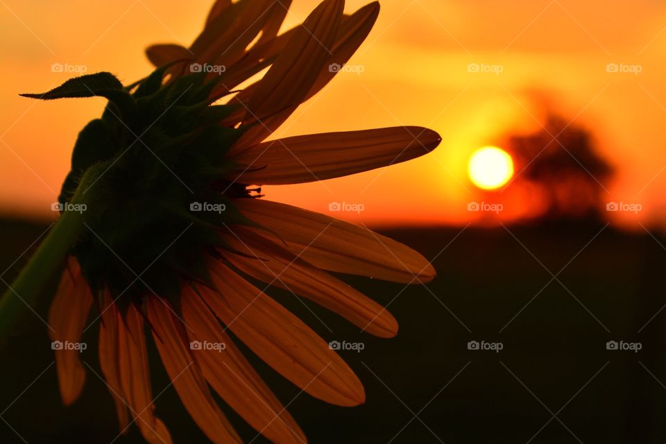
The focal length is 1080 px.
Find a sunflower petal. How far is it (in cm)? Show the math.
Location: (331, 155)
Edge pixels: (232, 174), (440, 139)
Apparent size = sqrt((440 - 232)^2 + (174 - 139)^2) = 211 px
Real size: about 4.1 cm
Distance = focal length * real size / apparent size = 1080 * 4.1 / 211 = 21.0 cm
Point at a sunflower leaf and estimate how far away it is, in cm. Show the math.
Location: (84, 87)
Edge pixels: (21, 95), (121, 83)
Apparent size = sqrt((121 - 21)^2 + (95 - 83)^2) = 101 px
Real size: about 1.6 cm
Distance = focal length * real size / apparent size = 1080 * 1.6 / 101 = 17.1 cm
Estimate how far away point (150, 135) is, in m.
0.187
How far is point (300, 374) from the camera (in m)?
0.207
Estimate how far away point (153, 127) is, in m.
0.188
